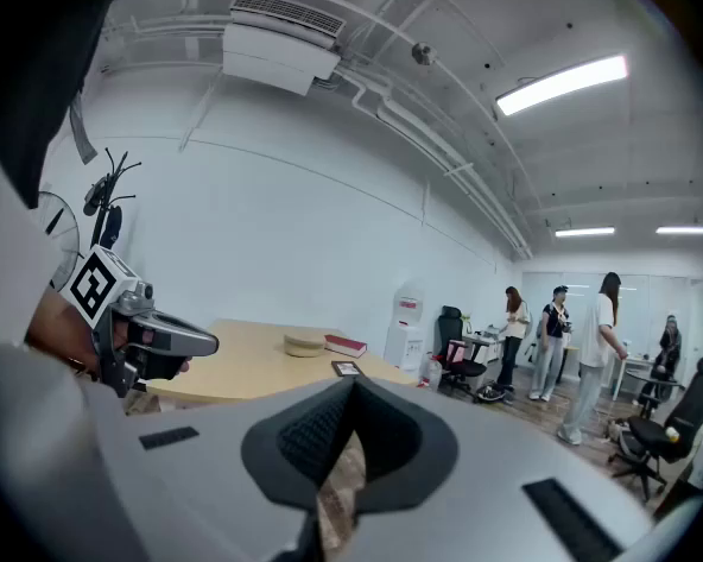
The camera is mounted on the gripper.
the surface at x=236, y=305 z distance from camera: 1.27 m
distant one of the surface at x=220, y=183, the surface at x=483, y=301: the surface at x=483, y=301
line length the surface at x=483, y=301 to the surface at x=366, y=269: 2.84 m
depth reading for the surface at x=308, y=141: 1.50 m
